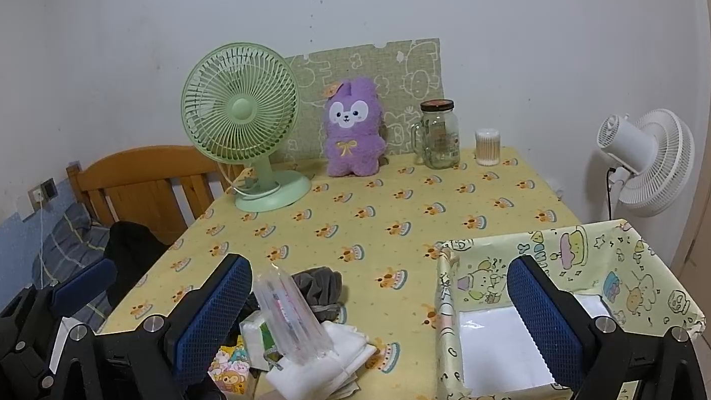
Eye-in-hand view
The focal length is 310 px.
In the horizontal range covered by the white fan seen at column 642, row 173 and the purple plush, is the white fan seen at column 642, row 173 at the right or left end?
right
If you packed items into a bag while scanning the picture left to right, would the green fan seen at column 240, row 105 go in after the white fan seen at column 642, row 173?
no
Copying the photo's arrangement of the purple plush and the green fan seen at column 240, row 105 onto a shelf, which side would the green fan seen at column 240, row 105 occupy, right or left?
left
